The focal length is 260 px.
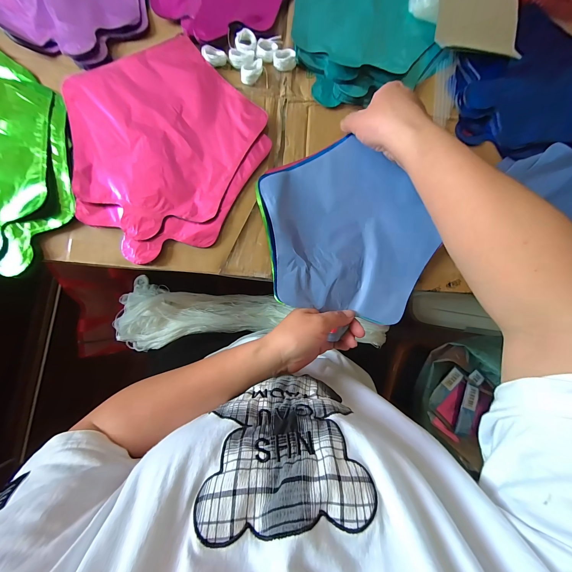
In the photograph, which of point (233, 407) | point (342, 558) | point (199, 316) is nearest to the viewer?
point (342, 558)

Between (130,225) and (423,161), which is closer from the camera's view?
(423,161)

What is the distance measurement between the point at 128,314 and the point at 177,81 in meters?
0.367

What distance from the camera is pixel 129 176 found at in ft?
1.015

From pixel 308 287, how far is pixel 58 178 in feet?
1.076

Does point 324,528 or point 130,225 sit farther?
point 130,225

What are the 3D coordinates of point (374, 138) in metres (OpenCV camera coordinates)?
(0.094, -0.157, 0.275)

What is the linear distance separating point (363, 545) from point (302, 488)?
4.2cm

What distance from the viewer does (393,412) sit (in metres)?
0.265

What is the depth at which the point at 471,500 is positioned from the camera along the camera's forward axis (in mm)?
167

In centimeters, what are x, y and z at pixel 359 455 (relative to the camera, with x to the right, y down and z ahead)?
(5.2, 11.9, 18.1)

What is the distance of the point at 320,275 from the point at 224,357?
148mm

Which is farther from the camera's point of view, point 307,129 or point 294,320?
point 307,129

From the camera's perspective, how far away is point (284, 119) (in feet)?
1.143

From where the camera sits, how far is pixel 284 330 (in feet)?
0.955

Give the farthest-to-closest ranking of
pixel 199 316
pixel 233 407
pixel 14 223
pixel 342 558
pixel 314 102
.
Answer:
pixel 199 316
pixel 314 102
pixel 14 223
pixel 233 407
pixel 342 558

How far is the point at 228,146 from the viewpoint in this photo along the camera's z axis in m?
0.327

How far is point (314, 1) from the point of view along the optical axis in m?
0.368

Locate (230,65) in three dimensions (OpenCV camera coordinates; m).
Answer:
(-0.076, -0.302, 0.353)

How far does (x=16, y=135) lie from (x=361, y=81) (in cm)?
44.1

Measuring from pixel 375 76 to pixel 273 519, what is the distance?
482 mm

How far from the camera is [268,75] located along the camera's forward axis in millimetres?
353

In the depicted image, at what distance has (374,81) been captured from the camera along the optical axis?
1.147 feet
